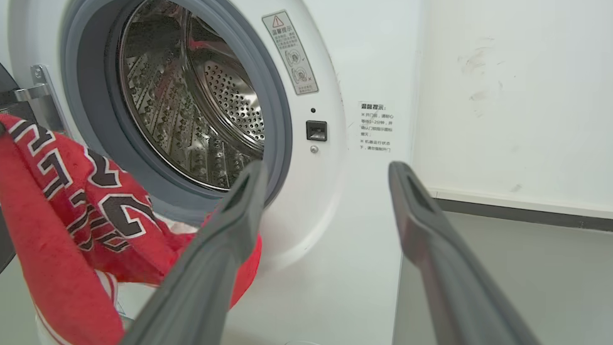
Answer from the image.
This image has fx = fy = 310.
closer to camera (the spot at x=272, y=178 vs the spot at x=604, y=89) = the spot at x=272, y=178
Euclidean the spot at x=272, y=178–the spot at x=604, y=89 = 83.7 centimetres
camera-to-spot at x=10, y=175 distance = 21.4 centimetres
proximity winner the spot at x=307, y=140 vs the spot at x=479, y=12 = the spot at x=307, y=140
